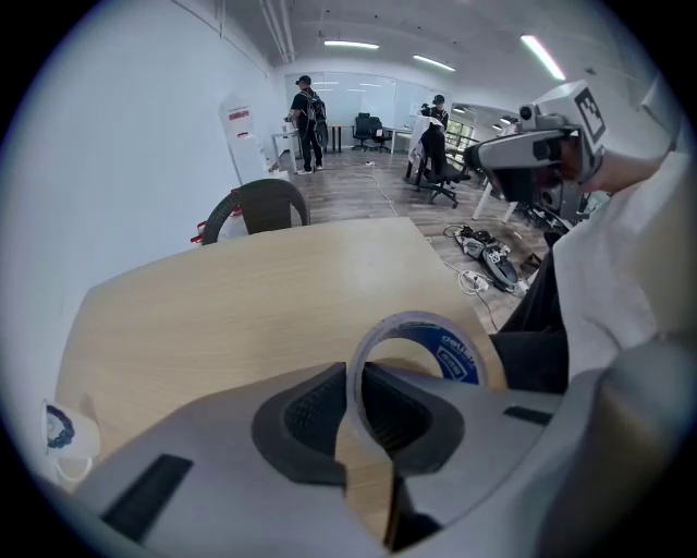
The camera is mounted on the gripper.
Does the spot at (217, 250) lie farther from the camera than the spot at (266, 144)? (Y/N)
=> N
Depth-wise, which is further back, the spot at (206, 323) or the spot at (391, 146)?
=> The spot at (391, 146) is the more distant one.
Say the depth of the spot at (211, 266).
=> About 210 mm.
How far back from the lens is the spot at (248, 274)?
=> Its depth is about 203 mm.
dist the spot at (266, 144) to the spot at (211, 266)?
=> About 3438 mm.
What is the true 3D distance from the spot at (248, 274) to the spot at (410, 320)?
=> Roughly 207 mm in a straight line.
